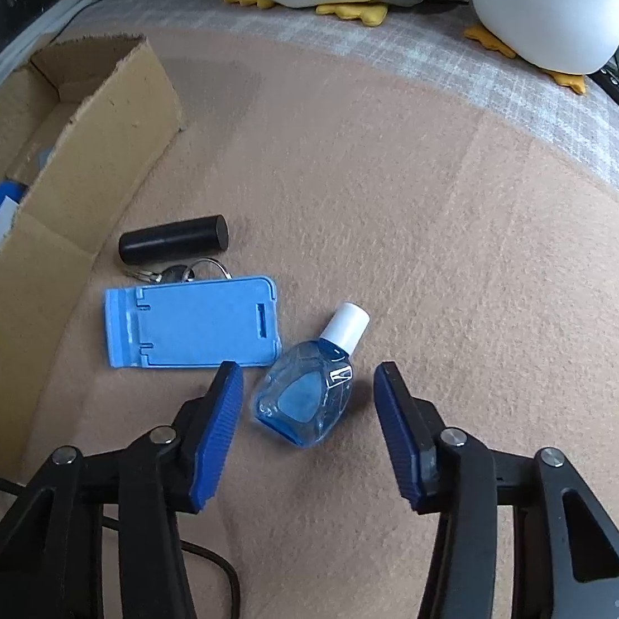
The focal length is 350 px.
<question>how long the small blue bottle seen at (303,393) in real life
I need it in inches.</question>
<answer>I'd say 2.2 inches.</answer>
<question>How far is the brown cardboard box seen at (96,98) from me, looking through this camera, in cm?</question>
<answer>Around 11.2 centimeters.</answer>
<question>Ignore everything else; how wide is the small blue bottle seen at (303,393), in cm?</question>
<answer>Close to 2.8 centimeters.</answer>
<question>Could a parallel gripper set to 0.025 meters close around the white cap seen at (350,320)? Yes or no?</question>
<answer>Yes</answer>
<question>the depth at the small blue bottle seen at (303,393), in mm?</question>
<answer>It's about 121 millimeters away.</answer>
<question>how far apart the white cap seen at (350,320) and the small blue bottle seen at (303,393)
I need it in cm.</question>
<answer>Close to 3.2 centimeters.</answer>
